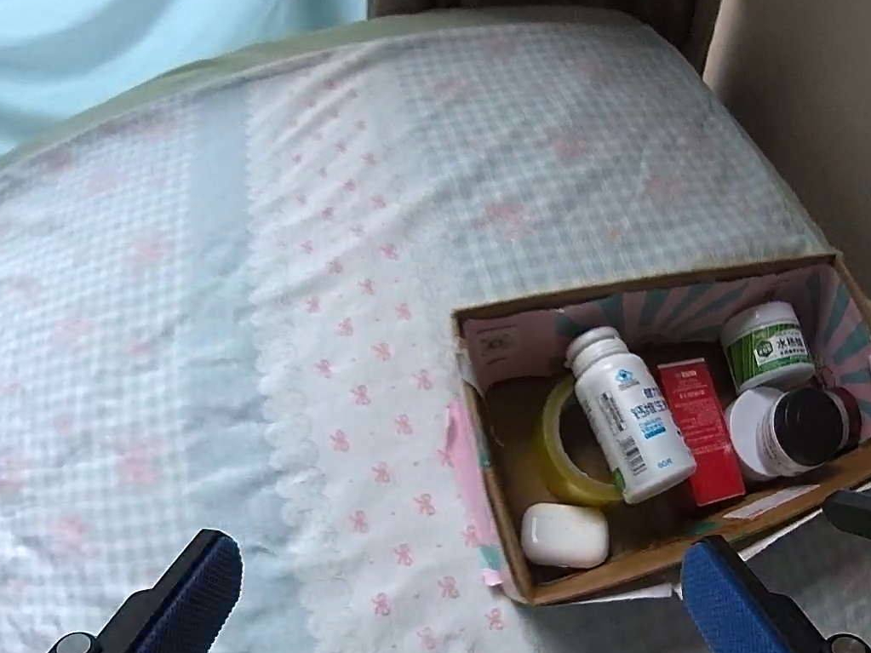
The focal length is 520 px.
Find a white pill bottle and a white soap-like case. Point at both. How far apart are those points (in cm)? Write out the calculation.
White pill bottle: pixel (624, 416), depth ~ 31.7 cm
White soap-like case: pixel (564, 536), depth ~ 33.1 cm
Gap across the image ~ 8.7 cm
Depth gap = 33.1 - 31.7 = 1.4 cm
Straight-line distance = sqrt(gap across the image**2 + depth gap**2) = sqrt(8.7**2 + 1.4**2) = 8.8 cm
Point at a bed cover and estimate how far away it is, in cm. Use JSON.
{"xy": [122, 343], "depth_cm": 42.2}
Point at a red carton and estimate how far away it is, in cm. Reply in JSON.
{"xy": [702, 421], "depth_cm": 36.1}
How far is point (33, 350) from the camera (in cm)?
41.3
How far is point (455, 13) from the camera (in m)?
0.621
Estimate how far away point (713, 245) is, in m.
0.495
